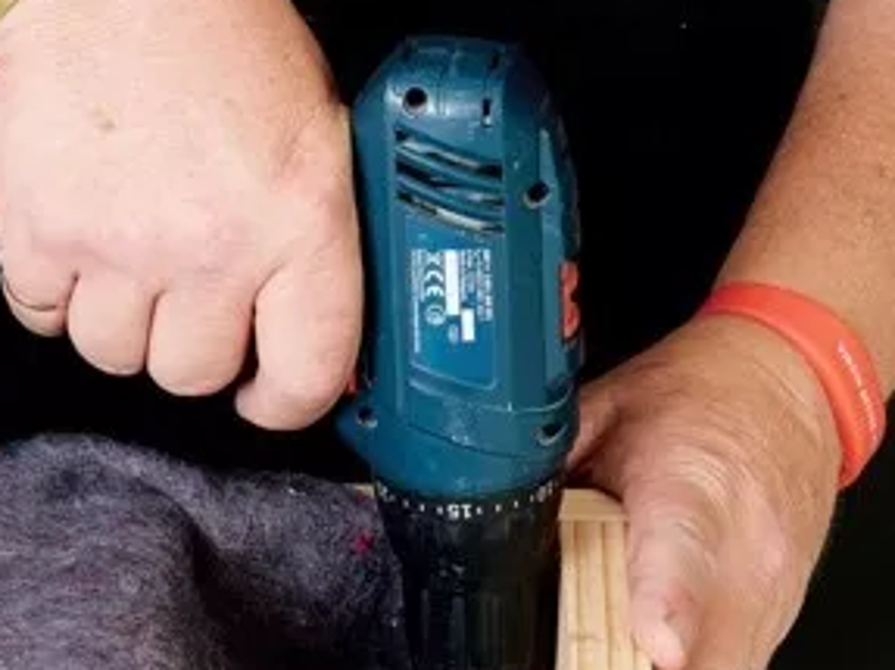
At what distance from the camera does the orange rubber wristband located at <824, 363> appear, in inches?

Looks like 39.8 in.

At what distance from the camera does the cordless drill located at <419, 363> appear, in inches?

Looks like 34.7 in.

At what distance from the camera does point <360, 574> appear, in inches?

Looks like 37.8 in.

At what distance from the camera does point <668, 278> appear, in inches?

Looks like 44.4 in.

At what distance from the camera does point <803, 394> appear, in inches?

Looks like 39.5 in.

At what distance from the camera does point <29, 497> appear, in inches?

Looks like 37.1 in.

